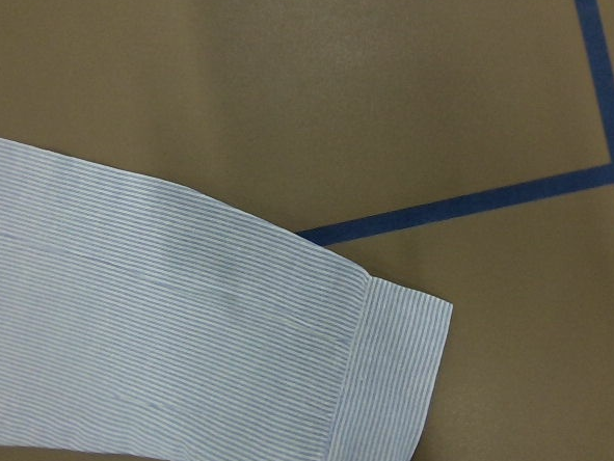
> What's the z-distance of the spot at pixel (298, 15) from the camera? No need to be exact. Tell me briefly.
Looks like 10 inches.
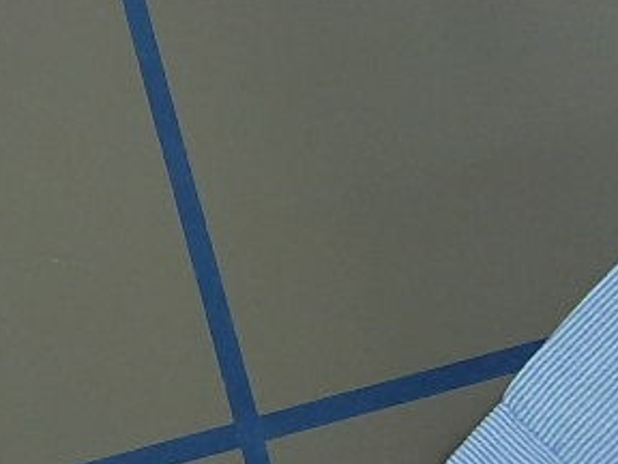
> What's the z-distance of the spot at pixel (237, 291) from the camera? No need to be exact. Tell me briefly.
Looks like 16 inches.
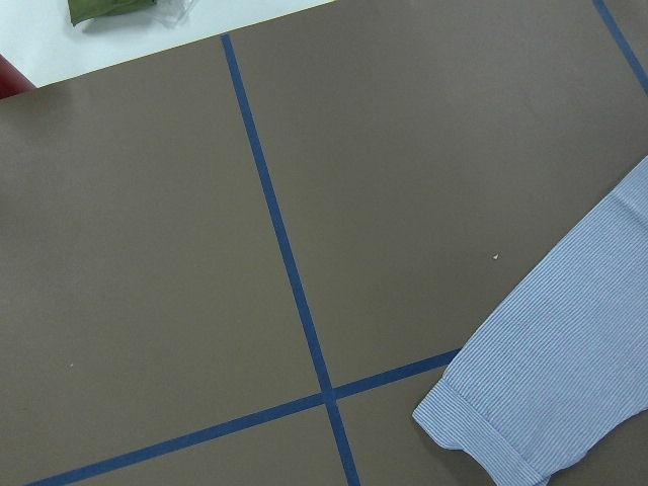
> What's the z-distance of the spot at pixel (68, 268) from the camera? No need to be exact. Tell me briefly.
Looks like 18 inches.
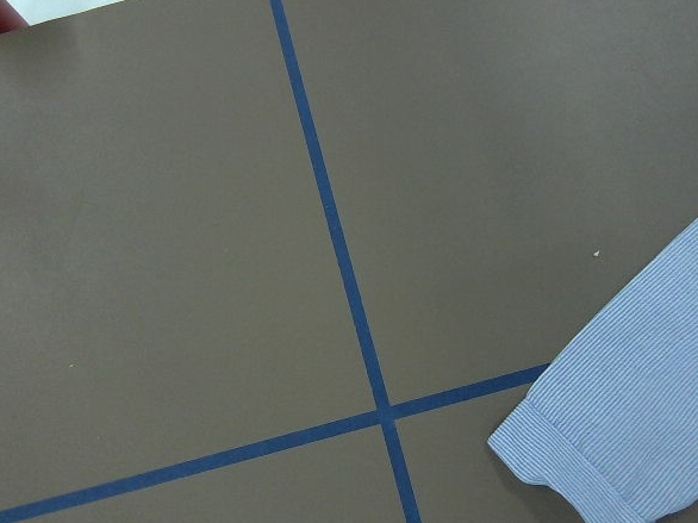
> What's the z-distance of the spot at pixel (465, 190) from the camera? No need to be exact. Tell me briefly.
Looks like 17 inches.
